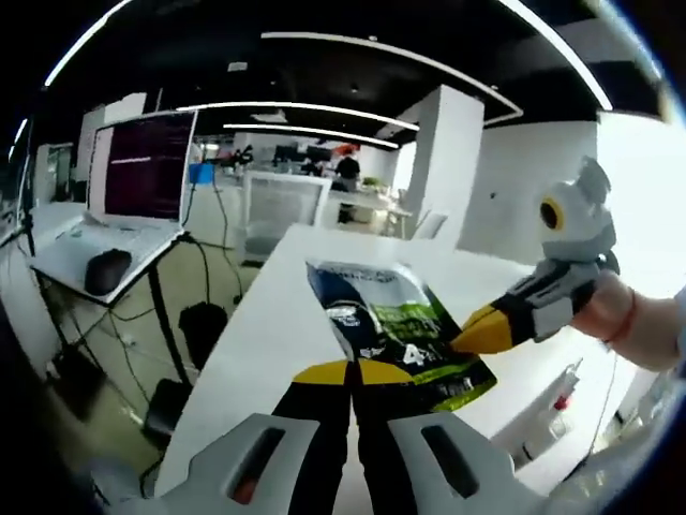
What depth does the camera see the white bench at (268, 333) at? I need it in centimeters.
36.0 centimeters

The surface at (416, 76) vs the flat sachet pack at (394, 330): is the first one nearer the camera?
no

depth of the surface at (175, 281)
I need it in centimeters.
160.9 centimeters

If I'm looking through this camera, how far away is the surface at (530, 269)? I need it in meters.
1.168 meters

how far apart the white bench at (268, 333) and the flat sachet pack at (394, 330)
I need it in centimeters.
28.1 centimeters

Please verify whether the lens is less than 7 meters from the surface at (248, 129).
yes

